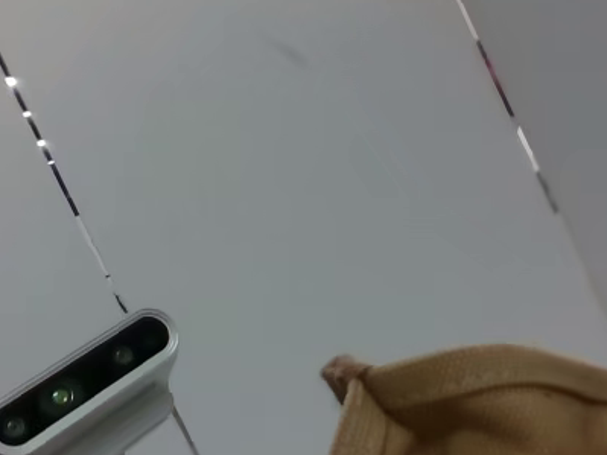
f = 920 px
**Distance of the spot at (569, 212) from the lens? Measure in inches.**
The camera is 34.6 inches from the spot at (569, 212).

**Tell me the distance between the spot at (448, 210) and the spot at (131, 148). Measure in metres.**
roughly 0.296 metres

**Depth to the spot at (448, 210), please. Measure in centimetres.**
Somewhere near 86.7 centimetres.

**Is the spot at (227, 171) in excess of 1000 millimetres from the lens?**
no

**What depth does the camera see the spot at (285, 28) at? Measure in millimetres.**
About 844 millimetres from the camera.

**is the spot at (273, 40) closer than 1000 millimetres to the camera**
yes

